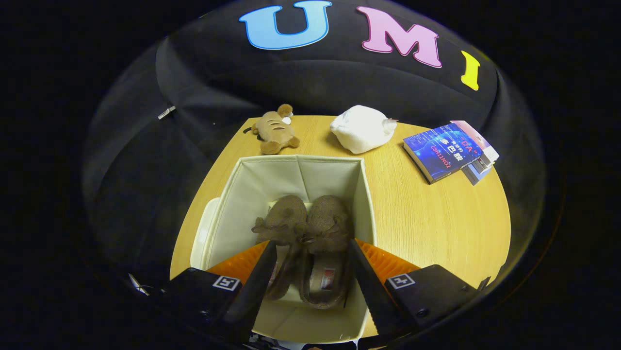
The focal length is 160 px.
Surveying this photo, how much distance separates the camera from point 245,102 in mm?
624

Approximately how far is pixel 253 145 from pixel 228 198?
1.280 feet

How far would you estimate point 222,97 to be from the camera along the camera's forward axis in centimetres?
57.9

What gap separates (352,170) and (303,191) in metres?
0.106

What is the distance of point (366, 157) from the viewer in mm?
435

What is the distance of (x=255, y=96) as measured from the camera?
1.938 ft

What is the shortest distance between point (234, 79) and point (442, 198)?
3.000 ft

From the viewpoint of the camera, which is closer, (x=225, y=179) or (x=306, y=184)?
(x=306, y=184)

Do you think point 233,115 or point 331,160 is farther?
point 233,115

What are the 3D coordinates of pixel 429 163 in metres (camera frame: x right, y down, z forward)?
(0.315, -0.056, 0.356)

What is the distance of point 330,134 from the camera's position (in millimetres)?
507

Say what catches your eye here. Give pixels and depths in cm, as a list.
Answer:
- wooden table [436, 214]: 30.7 cm
- open cream fabric storage box [295, 177]: 25.4 cm

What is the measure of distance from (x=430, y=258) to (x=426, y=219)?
111 mm

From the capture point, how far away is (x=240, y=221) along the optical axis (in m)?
0.219

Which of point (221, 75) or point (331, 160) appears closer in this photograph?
point (331, 160)

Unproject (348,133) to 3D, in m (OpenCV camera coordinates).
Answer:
(0.082, -0.134, 0.373)

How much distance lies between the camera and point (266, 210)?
0.308m

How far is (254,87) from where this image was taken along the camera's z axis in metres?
0.537
